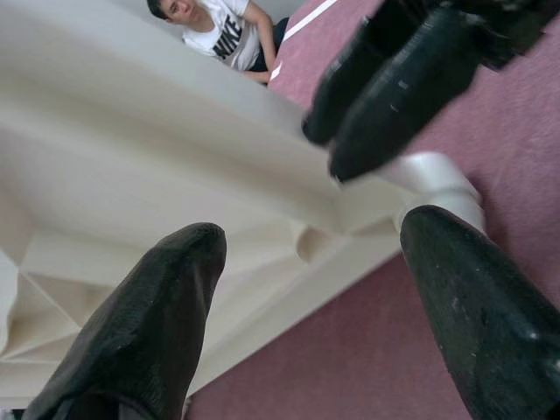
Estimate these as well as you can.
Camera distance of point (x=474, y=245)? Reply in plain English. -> The distance between the camera and point (x=474, y=245) comes out to 2.9 inches.
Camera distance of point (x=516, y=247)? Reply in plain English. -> The distance between the camera and point (x=516, y=247) comes out to 9.0 inches.
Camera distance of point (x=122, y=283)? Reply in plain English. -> The distance between the camera and point (x=122, y=283) comes out to 2.6 inches.
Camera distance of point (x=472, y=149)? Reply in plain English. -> The distance between the camera and point (x=472, y=149) comes out to 11.3 inches.
